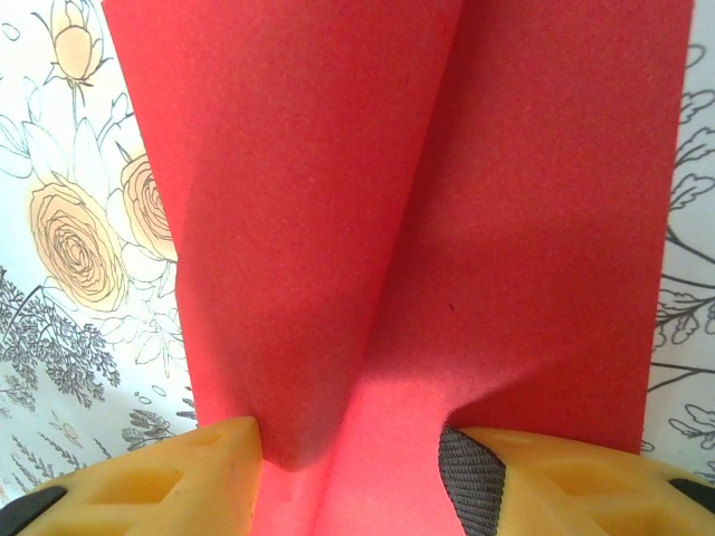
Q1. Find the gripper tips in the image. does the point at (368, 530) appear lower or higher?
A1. Lower

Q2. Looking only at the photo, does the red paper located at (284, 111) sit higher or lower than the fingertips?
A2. Higher

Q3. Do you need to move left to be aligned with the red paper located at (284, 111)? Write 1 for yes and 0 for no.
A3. 1

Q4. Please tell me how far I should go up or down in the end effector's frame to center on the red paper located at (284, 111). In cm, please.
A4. Up: 6.6 cm

